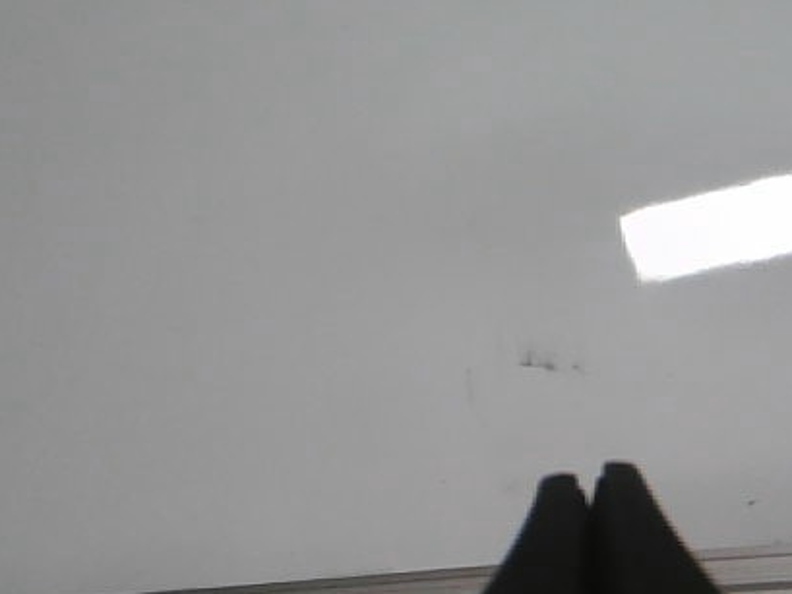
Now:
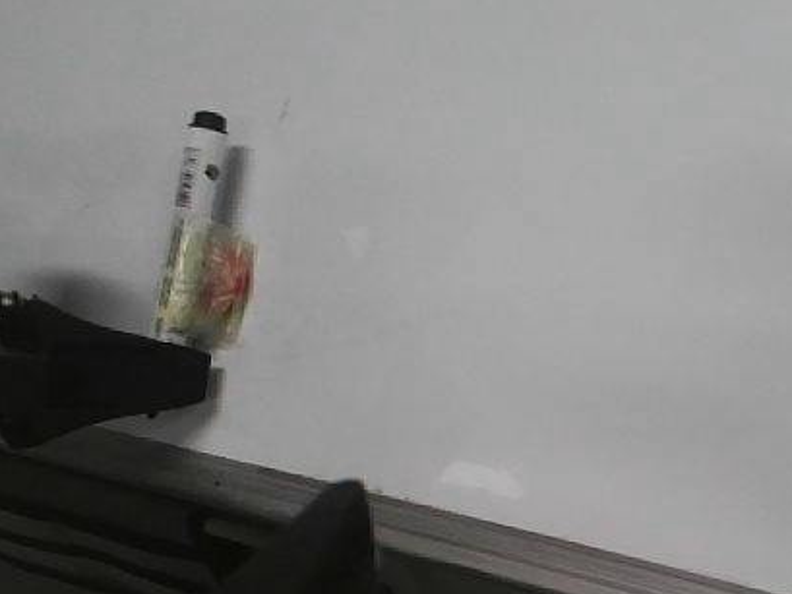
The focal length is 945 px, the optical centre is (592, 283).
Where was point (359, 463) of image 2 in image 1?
out of view
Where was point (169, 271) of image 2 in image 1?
out of view
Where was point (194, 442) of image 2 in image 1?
out of view
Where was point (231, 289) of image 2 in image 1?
out of view
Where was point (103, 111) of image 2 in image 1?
out of view
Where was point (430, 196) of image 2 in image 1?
[45, 272]
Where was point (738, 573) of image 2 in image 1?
[381, 563]
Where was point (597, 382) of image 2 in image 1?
[223, 407]
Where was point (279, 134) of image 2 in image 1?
out of view
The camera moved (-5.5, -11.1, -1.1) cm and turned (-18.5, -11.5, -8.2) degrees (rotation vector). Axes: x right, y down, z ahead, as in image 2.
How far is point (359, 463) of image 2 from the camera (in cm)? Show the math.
In image 1: out of view, so can't triangulate
Estimated depth ≈ 37.3 cm
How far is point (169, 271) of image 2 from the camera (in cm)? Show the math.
In image 1: out of view, so can't triangulate
Estimated depth ≈ 40.0 cm
